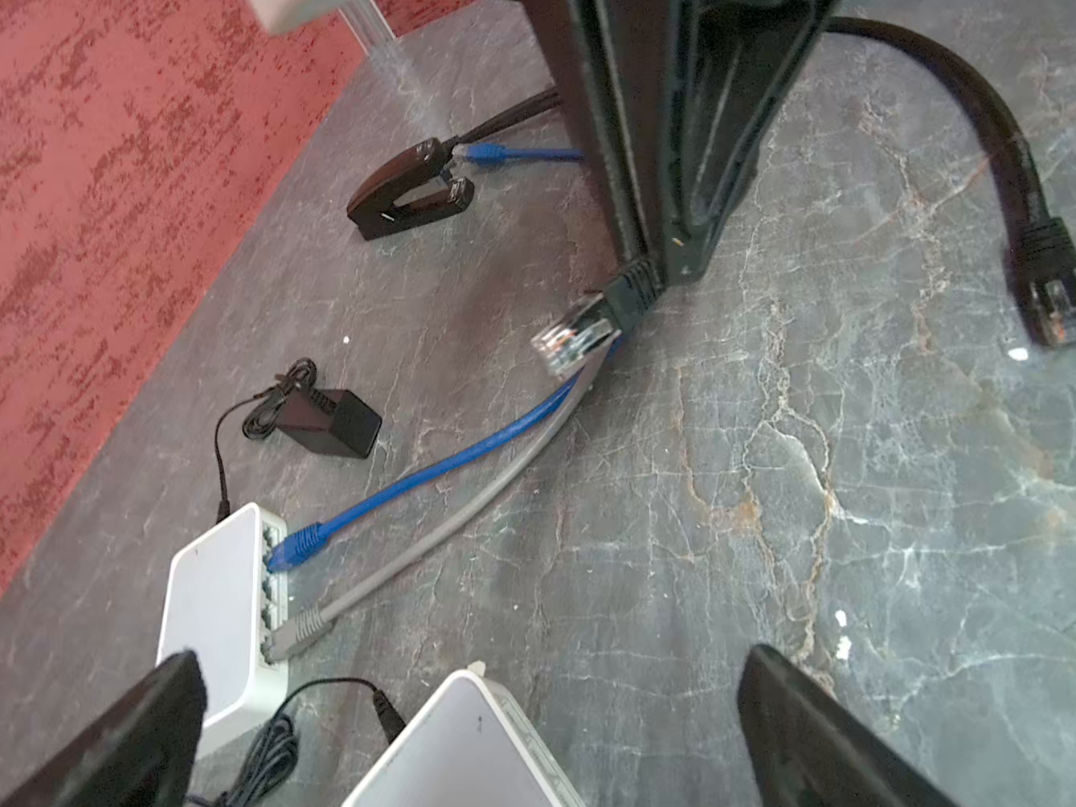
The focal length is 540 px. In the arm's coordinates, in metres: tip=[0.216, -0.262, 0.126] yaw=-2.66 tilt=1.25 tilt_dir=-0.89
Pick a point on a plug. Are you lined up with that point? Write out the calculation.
Plug: pixel (1051, 277)
Where the gripper would land, going straight down: (659, 772)
Offset right in the image ≈ 0.159 m
Offset up in the image ≈ 0.110 m
Image right, in the arm's axes = (cos(yaw), sin(yaw)) = (cos(-2.66), sin(-2.66)) = (-0.886, -0.463)
Image up, in the arm's axes = (-sin(yaw), cos(yaw)) = (0.463, -0.886)
Move = offset right * image right + offset up * image up = 0.159 * (-0.886, -0.463) + 0.110 * (0.463, -0.886) = (-0.090, -0.171) m
Goal = tip + move = (0.216, -0.262) + (-0.090, -0.171) = (0.126, -0.433) m
Length of the move = sqrt((-0.090)^2 + (-0.171)^2) = 0.193 m
Lined up (within 0.02 m)? 0.193 >= 0.02, so no
